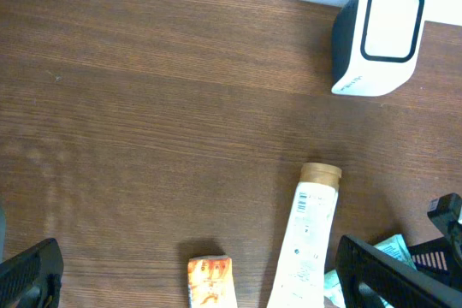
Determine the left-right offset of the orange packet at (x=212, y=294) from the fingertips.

right: 0.014 m

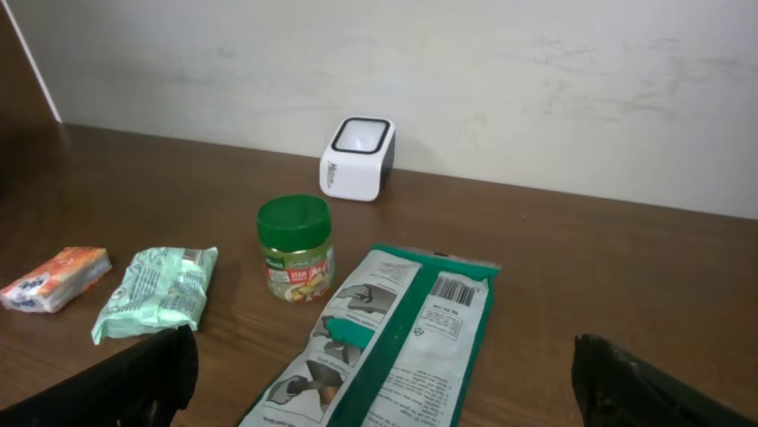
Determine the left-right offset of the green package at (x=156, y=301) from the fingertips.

left: 0.183 m

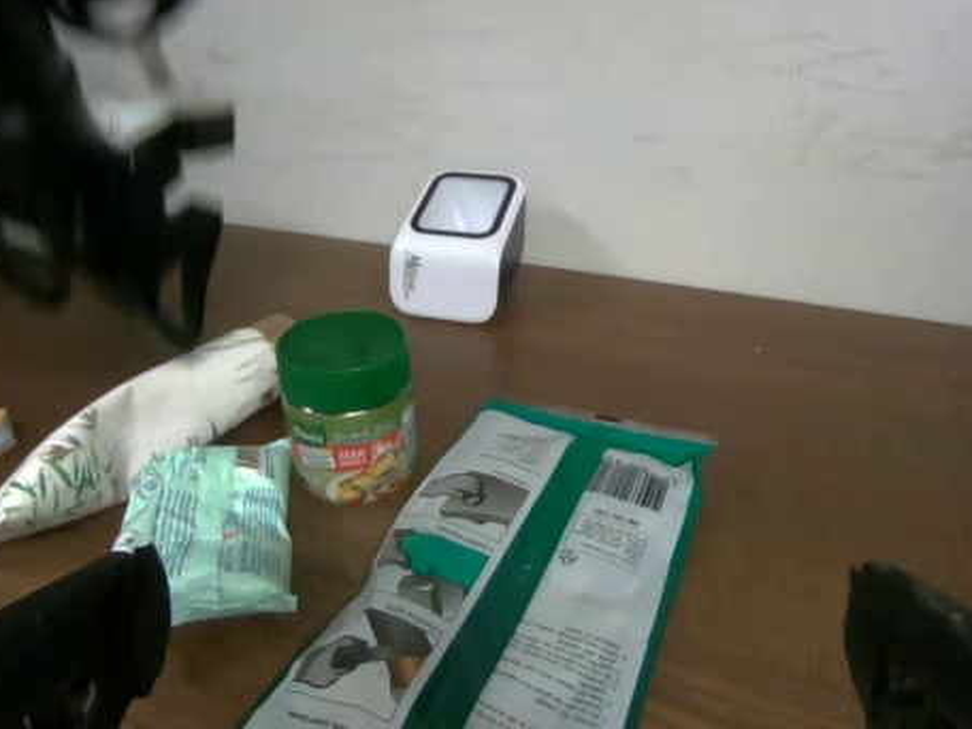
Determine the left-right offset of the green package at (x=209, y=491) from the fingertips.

left: 0.134 m

